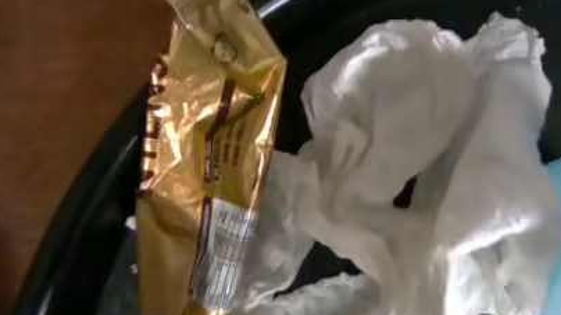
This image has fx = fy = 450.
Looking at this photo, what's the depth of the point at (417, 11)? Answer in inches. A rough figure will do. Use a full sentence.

The camera sees the point at (417, 11) at a depth of 6 inches.

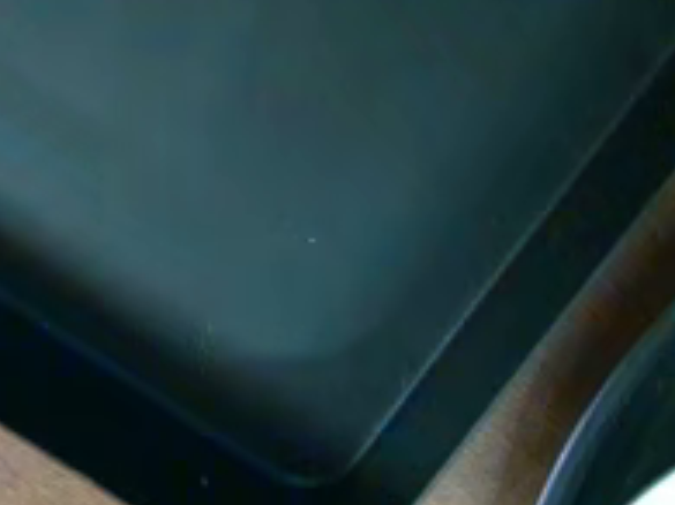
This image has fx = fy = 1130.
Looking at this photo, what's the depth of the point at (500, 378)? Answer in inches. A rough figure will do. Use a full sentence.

The camera sees the point at (500, 378) at a depth of 11 inches.

